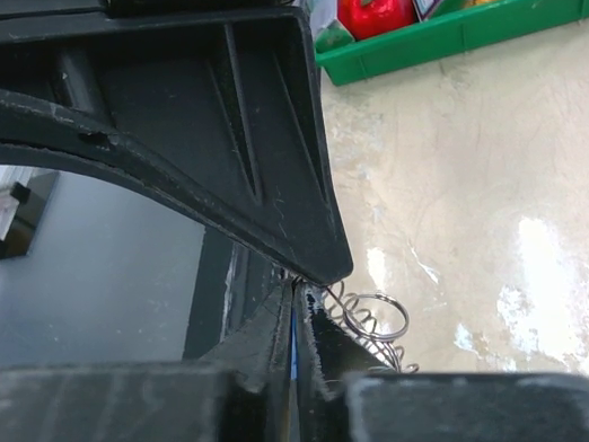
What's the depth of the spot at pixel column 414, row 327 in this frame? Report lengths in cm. About 40.5 cm.
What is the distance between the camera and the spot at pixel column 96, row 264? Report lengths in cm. About 61.4 cm.
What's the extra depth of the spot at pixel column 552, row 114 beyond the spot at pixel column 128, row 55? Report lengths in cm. About 34.6 cm.
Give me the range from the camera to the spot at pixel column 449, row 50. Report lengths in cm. About 54.8 cm.
